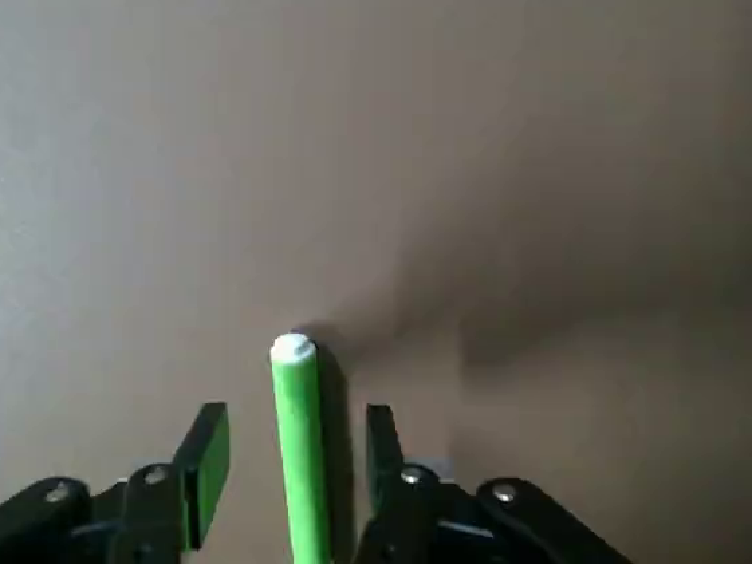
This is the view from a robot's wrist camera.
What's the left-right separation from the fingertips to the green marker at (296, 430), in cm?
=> left by 0.2cm
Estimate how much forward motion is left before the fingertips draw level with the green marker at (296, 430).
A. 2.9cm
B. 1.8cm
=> B
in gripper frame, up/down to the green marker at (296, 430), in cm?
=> down by 1.0cm
